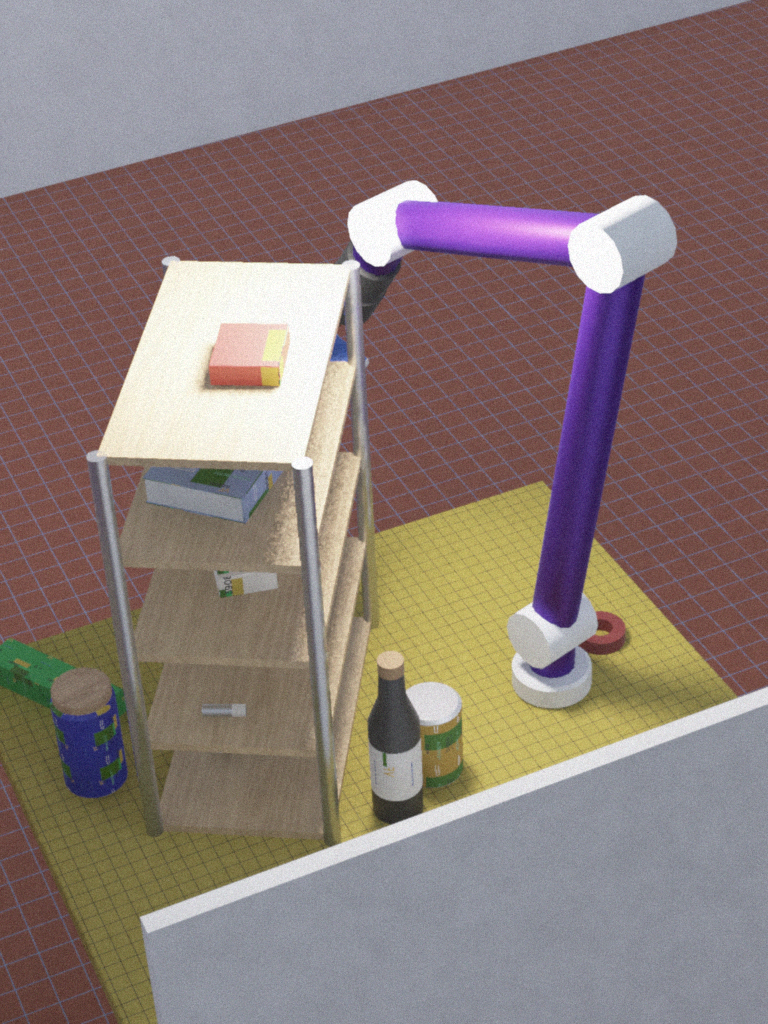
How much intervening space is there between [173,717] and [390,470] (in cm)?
182.0

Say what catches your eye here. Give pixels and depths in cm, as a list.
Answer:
- bottle (394, 745): 230.2 cm

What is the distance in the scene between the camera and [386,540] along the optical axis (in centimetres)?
280.8

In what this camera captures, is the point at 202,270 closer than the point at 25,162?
Yes

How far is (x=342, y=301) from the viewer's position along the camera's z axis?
2.284 m

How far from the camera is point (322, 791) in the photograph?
230.6 centimetres

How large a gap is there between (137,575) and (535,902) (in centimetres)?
202.6

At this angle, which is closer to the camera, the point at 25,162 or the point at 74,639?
the point at 74,639

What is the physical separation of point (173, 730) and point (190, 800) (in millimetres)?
134

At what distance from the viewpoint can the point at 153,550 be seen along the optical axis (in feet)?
7.051

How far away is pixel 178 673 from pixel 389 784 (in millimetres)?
281

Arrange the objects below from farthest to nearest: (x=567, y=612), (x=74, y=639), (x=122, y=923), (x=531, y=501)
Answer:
1. (x=531, y=501)
2. (x=74, y=639)
3. (x=567, y=612)
4. (x=122, y=923)

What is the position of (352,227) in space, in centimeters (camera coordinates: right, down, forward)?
(-3.7, -33.3, 238.7)

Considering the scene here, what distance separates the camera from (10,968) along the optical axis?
3.122m

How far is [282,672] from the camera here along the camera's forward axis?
238.6 cm

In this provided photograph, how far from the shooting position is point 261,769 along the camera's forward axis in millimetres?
2447

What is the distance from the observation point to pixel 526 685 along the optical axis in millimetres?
2516

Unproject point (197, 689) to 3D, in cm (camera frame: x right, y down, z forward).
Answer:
(-21.7, 20.6, 236.8)
